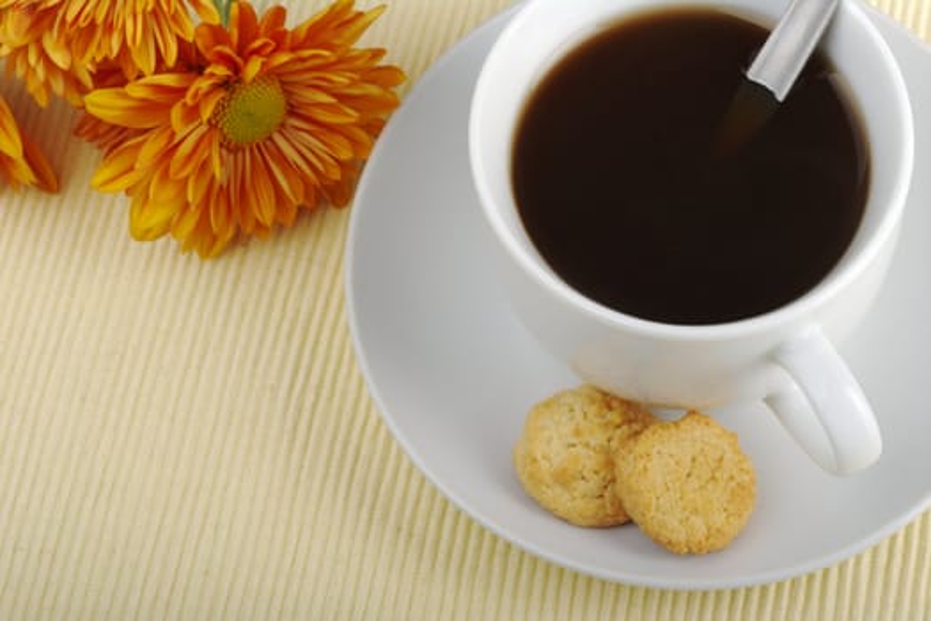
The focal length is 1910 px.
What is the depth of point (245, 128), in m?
0.473
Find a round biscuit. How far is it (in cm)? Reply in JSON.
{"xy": [687, 483], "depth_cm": 42.9}
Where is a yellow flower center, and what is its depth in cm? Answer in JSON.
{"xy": [250, 110], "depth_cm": 46.9}
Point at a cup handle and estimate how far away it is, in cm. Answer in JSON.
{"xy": [825, 405], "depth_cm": 38.5}
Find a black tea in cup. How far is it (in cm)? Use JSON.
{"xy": [672, 180], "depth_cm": 42.8}
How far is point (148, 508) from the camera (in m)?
0.479
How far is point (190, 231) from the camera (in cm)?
48.1
